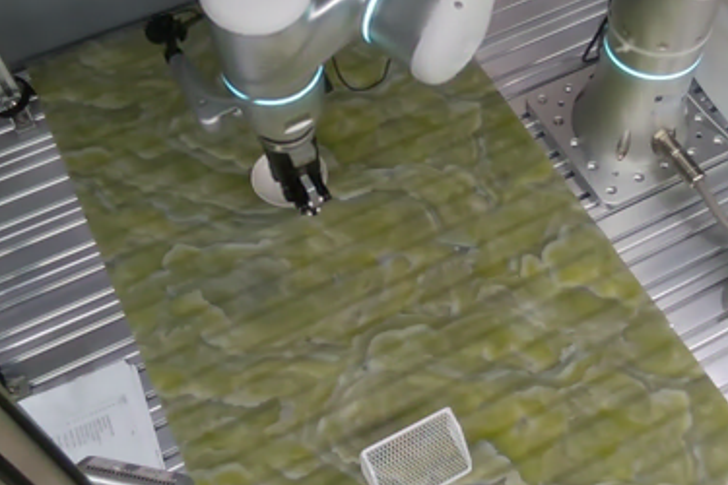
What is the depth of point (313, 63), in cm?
85.4
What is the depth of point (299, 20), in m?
0.78
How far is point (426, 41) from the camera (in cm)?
80.0
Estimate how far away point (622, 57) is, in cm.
111.2
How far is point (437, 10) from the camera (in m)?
0.79
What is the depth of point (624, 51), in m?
1.10
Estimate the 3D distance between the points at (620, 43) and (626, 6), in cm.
5.4
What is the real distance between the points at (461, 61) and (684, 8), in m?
0.32
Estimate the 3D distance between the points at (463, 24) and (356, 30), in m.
0.11
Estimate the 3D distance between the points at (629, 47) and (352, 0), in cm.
42.4
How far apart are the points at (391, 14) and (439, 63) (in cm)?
6.1
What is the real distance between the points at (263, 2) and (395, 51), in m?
0.14
